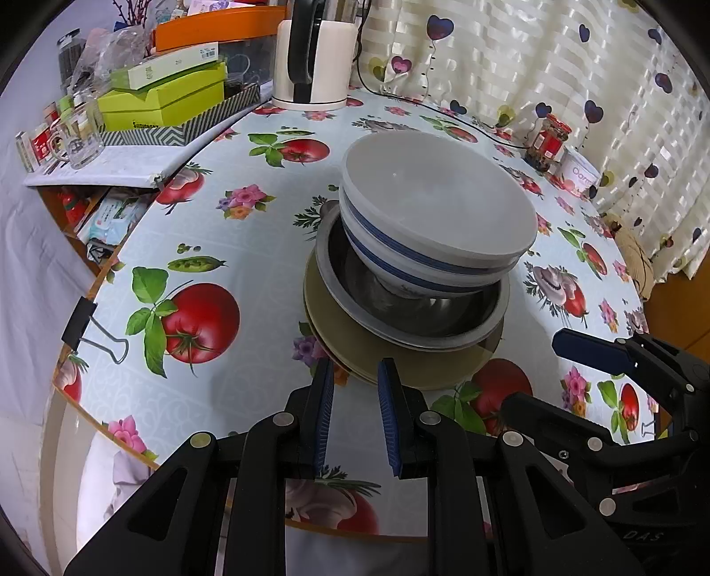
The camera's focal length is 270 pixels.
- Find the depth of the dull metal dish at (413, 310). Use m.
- 0.192 metres.
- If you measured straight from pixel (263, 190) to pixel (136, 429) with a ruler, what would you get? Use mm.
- It's about 254 millimetres.
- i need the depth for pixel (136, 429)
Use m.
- Roughly 0.132 metres from the viewpoint.
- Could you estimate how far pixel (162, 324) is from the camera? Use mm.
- 176 millimetres.
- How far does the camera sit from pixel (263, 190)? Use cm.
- It's about 26.5 centimetres away.
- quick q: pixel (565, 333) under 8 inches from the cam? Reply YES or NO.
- YES
